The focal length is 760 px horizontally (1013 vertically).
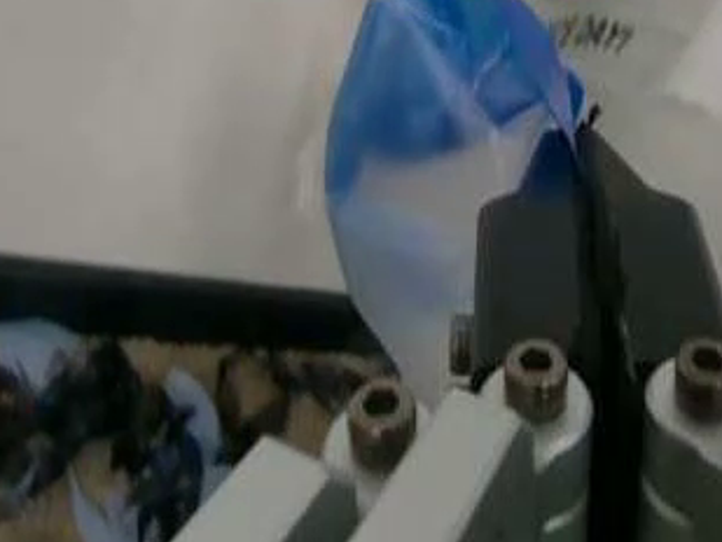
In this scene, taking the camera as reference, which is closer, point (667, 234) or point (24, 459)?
point (667, 234)

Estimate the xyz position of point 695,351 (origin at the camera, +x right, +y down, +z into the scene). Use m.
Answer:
(0.038, 0.007, 0.082)

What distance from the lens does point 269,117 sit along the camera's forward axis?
0.493m

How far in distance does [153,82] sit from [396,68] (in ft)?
1.138

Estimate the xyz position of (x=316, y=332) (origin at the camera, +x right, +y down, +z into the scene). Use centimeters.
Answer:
(-3.0, 3.4, 59.8)

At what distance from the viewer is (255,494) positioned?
81mm

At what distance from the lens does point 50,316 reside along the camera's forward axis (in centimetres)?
54.0

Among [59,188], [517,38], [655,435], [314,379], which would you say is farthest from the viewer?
[314,379]

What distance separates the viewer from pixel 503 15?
0.137 m

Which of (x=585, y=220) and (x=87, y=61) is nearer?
(x=585, y=220)

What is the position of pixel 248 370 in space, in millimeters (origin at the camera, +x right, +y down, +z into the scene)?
(-76, 52, 581)

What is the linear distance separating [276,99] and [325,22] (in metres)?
0.051

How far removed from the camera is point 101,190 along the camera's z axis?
50.8cm

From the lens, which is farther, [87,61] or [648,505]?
[87,61]

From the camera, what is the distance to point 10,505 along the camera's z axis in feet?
1.582

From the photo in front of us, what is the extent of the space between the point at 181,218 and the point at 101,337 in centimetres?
8.2

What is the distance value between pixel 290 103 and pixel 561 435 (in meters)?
0.420

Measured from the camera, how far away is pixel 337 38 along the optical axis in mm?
463

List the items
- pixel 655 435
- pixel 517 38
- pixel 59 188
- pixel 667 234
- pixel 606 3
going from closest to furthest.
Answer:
pixel 655 435, pixel 667 234, pixel 517 38, pixel 606 3, pixel 59 188

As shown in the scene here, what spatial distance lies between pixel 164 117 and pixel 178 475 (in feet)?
0.548

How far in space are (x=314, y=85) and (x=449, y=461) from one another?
421 millimetres

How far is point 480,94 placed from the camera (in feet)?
0.445

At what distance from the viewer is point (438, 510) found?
0.071 meters
